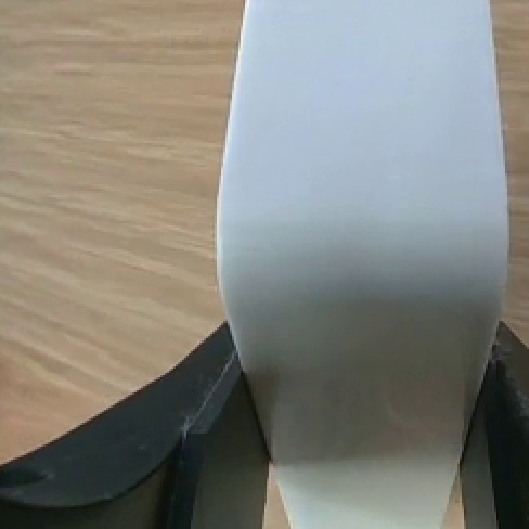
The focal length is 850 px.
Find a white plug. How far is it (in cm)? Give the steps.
Position in the image: (363, 217)
Edges: (220, 277), (506, 277)
Size in the image = 506 − 220 = 286 px
True size ≈ 3.1 cm
Distance = focal length × true size / size in the image = 850 × 3.1 / 286 = 9.2 cm
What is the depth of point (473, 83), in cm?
9.7
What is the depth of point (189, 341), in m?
0.315
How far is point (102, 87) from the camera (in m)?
0.365
